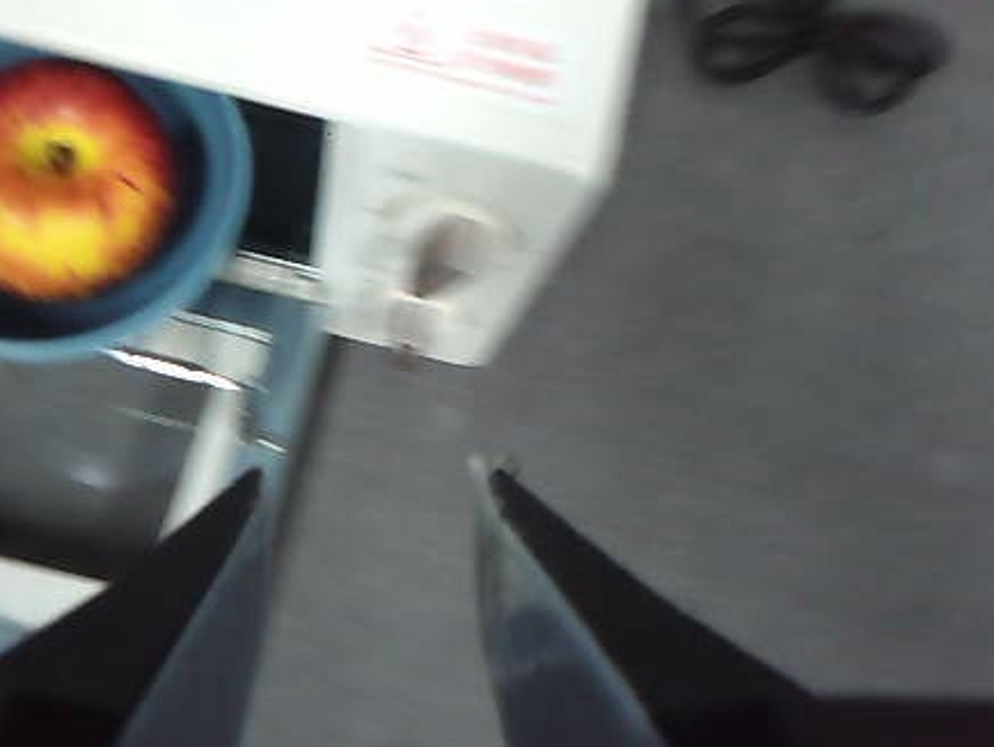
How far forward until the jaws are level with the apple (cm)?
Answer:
18 centimetres
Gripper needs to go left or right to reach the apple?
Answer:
left
